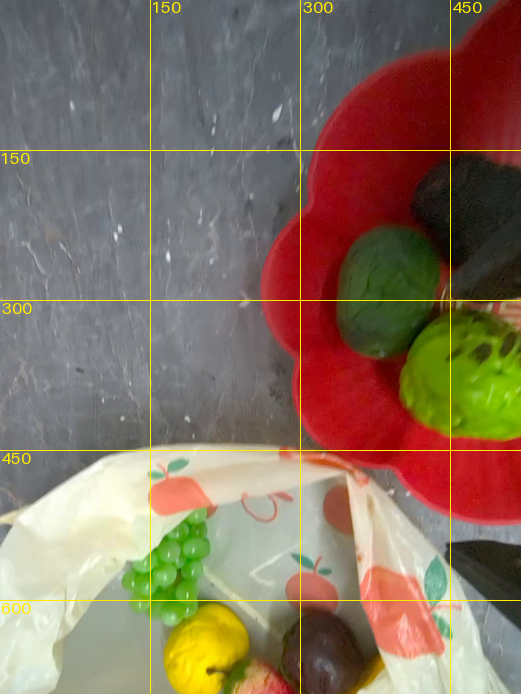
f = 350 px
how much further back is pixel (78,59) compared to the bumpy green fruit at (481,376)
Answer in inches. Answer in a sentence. Compared with the bumpy green fruit at (481,376), pixel (78,59) is farther from the lens by 6.9 inches.
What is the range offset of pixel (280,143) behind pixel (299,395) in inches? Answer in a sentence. The front-to-back separation from pixel (299,395) back to pixel (280,143) is 2.3 inches.
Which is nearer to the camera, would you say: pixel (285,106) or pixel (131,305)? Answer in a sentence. Looking at pixel (285,106) and pixel (131,305), the camera sits closer to pixel (285,106).
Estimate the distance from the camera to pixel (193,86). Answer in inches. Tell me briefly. The depth of pixel (193,86) is 12.1 inches.
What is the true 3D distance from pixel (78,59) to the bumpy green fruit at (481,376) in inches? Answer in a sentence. Between pixel (78,59) and the bumpy green fruit at (481,376), the distance is 15.1 inches.
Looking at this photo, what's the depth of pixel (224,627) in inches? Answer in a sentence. Relative to the camera, pixel (224,627) sits at a depth of 10.6 inches.
